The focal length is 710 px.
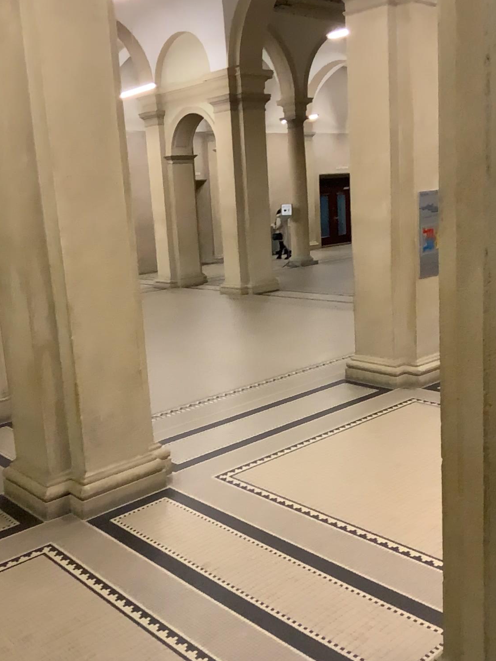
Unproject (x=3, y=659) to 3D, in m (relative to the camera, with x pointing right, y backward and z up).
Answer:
(-1.19, -3.43, -1.60)

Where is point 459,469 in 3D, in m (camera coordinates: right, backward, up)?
(0.78, -2.63, -0.52)

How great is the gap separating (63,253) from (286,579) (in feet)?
8.53

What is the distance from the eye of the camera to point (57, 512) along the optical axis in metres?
4.91

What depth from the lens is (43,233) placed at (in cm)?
477

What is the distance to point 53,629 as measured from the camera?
3650mm

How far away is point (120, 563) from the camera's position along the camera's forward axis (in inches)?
168

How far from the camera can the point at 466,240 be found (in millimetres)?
2354

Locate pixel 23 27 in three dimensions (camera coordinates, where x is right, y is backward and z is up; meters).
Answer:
(-1.44, -4.49, 1.95)

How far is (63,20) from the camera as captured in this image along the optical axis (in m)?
4.70

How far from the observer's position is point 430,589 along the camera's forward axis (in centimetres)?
380

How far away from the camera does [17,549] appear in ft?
14.6

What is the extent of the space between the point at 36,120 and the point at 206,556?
117 inches

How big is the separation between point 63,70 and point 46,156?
0.60 metres

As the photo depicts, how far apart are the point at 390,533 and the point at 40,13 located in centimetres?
402

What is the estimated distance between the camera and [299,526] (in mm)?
4589

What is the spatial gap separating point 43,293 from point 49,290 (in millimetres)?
50
